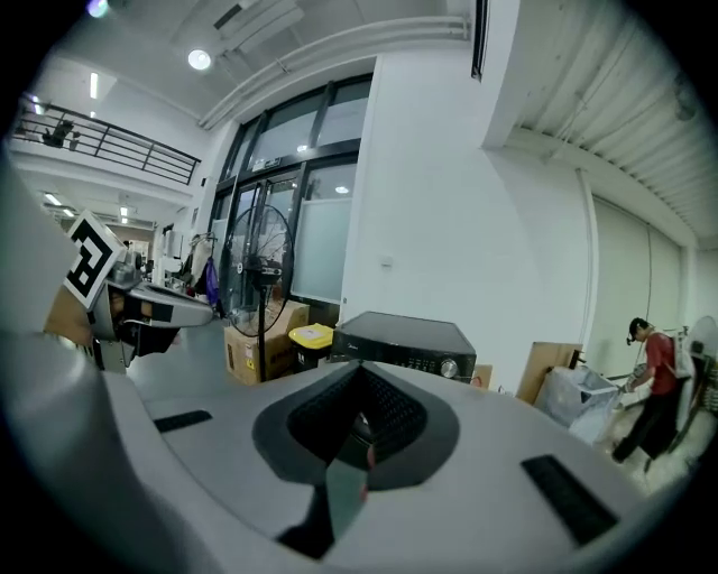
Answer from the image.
Note to self: check how much farther the spot at (231, 161) is from the camera than the spot at (327, 136). Use cm. Number only. -> 96
Can you tell if the spot at (392, 331) is closer to the camera than the spot at (230, 167)? Yes or no? -> yes
Check whether the spot at (355, 342) lies at a greater depth than the spot at (413, 200). Yes or no? -> no
Does the spot at (303, 339) lie beyond 300 centimetres of the camera? Yes or no? -> no
